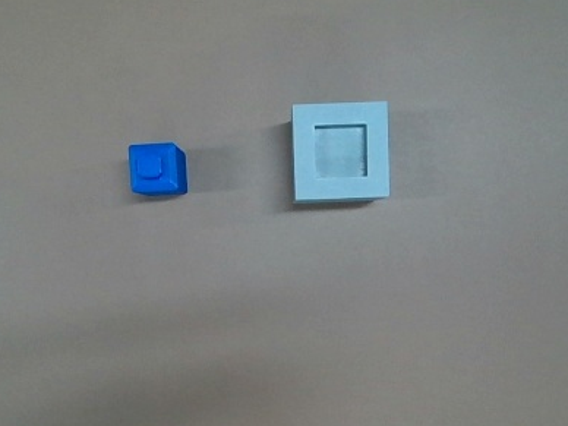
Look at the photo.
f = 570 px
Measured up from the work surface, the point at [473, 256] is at 0.0 inches.
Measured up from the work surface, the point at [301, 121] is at 3.0 inches.
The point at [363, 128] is 2.9 inches above the work surface.
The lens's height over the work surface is 24.5 inches.
